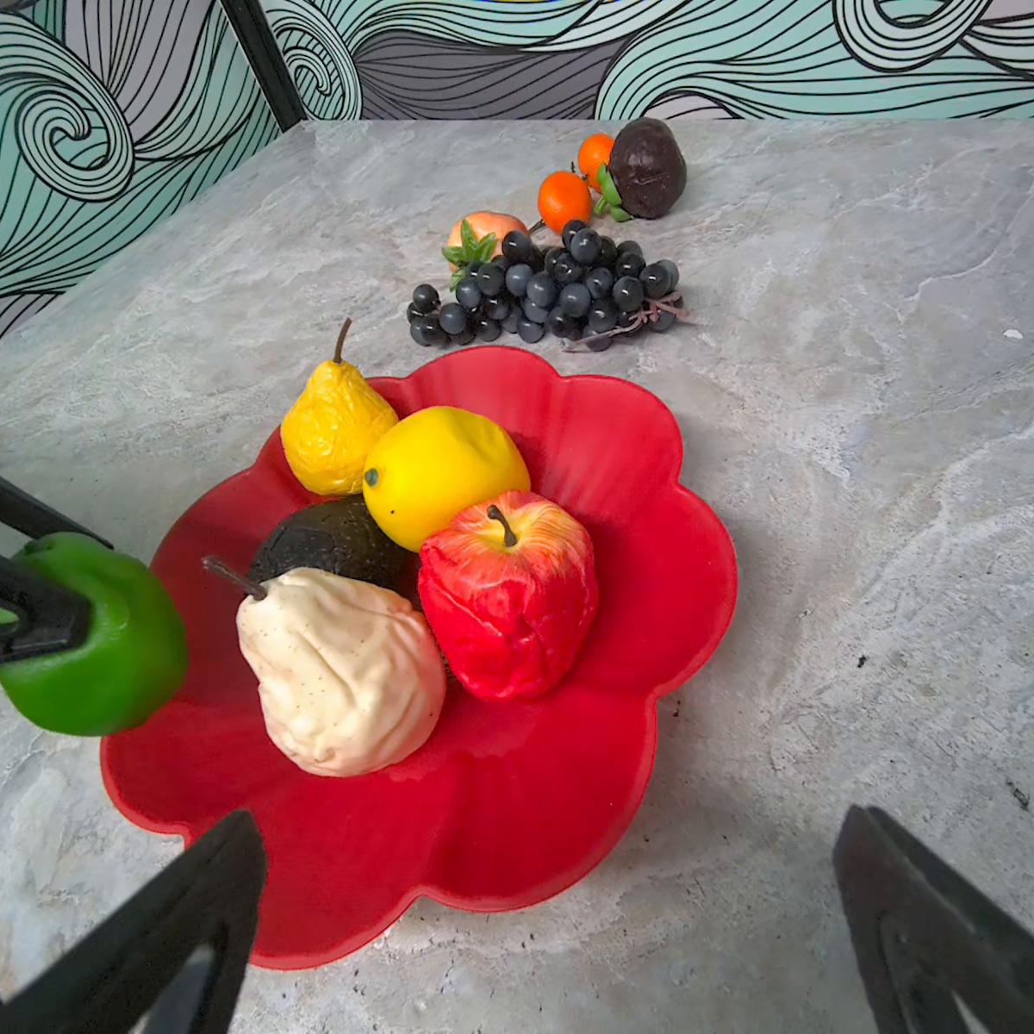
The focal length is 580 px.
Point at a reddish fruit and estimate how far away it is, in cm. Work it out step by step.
Position in the image: (510, 590)
Opposite edges: (433, 629), (593, 565)
Apparent span = sqrt((593 - 433)**2 + (629 - 565)**2) = 172 px
Physical span ~ 6.3 cm
Distance = focal length * physical span / apparent span = 580 * 6.3 / 172 = 21.2 cm
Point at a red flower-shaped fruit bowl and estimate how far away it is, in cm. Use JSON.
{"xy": [504, 809], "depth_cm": 20.5}
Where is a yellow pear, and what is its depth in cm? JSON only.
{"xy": [338, 421], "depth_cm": 26.8}
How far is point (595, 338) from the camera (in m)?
0.357
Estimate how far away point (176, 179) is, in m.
0.705
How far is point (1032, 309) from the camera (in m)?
0.325
